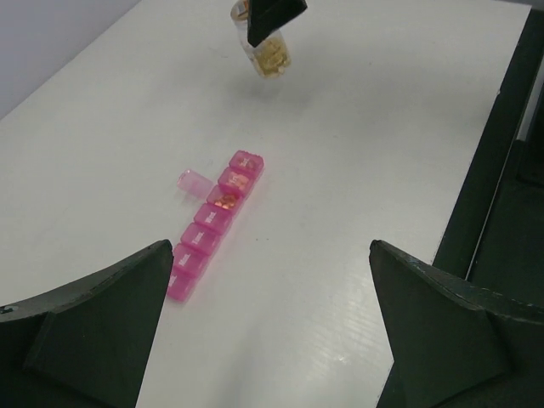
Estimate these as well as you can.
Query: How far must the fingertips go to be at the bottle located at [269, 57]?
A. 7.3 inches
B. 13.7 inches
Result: B. 13.7 inches
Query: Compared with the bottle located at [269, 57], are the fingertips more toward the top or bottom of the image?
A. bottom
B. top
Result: A. bottom
